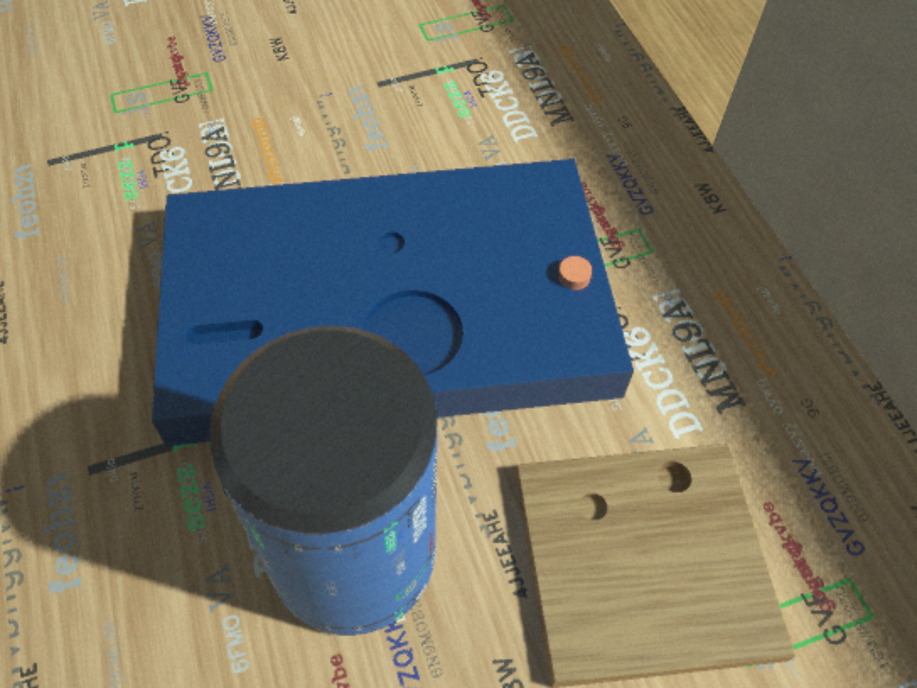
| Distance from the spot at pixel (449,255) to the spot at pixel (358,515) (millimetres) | 186 |
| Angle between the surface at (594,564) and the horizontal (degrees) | 0 |
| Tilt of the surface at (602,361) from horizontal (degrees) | 0 |
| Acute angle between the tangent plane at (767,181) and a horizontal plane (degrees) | 90 |
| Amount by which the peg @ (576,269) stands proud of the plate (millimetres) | 6 |
